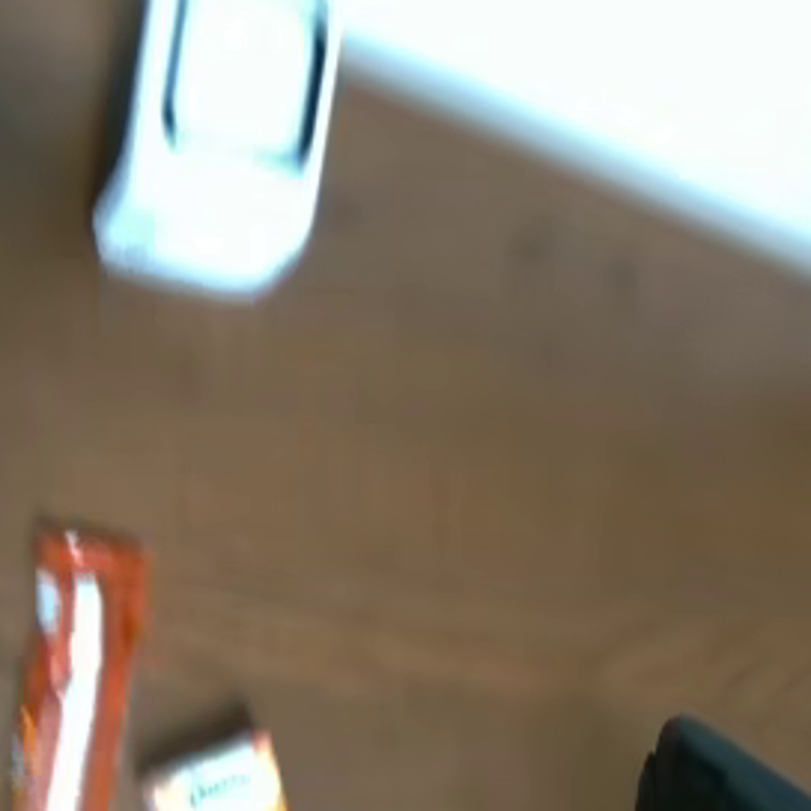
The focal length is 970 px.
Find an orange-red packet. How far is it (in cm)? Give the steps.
Position in the image: (90, 579)
Edge pixels: (17, 743), (118, 755)
Apparent span = sqrt((118 - 17)**2 + (755 - 743)**2) = 102 px
Actual span ~ 3.7 cm
Depth = focal length * actual span / apparent span = 970 * 3.7 / 102 = 35.2 cm
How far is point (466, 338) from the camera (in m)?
0.547
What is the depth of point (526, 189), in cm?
60.4
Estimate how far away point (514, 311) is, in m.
0.573
